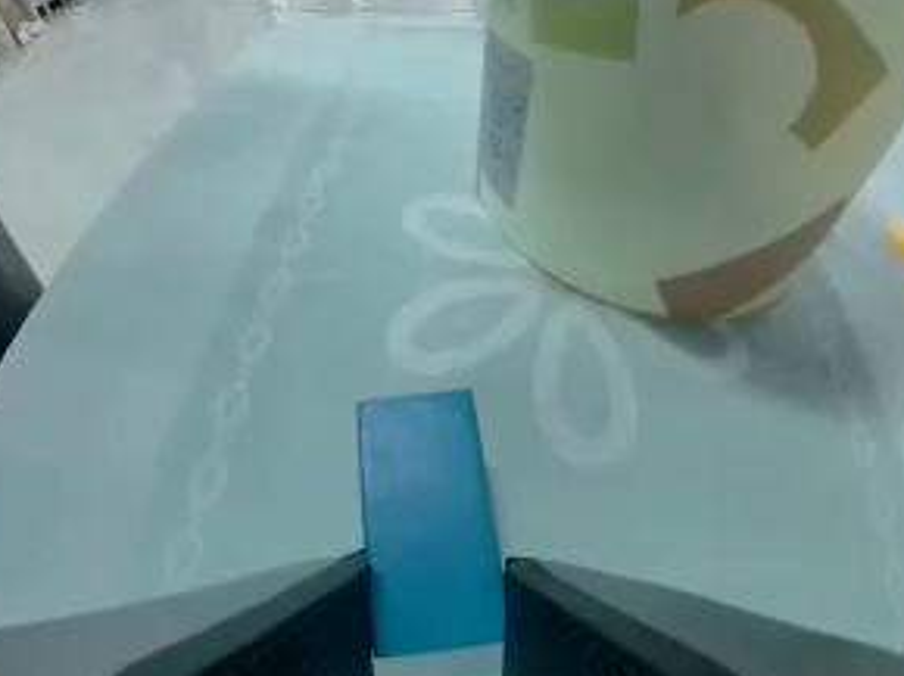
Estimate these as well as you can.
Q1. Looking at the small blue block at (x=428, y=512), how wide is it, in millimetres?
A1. 30 millimetres

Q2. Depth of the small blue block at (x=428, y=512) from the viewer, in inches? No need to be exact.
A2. 4 inches

